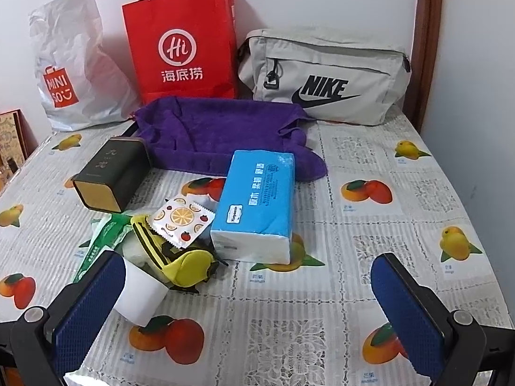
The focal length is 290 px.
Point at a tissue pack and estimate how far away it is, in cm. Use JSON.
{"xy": [251, 227], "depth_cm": 31.1}
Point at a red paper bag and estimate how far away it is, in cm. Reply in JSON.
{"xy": [181, 36], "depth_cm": 55.7}
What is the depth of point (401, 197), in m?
0.408
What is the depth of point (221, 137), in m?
0.558
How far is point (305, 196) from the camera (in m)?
0.425
